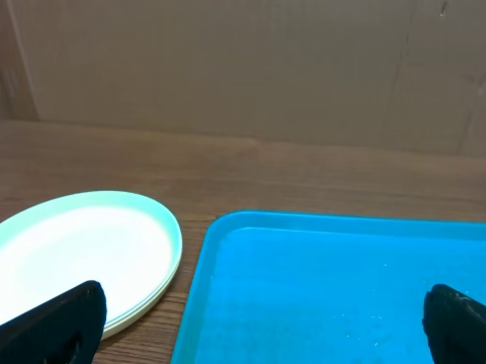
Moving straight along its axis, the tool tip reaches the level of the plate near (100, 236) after 220 mm.
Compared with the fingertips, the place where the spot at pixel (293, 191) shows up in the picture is higher.
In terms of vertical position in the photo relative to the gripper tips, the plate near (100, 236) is further up.
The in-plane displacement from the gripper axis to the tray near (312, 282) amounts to 43 mm right and 151 mm down.
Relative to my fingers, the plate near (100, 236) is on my left.
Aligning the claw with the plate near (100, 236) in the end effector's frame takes 179 mm left and 135 mm down.
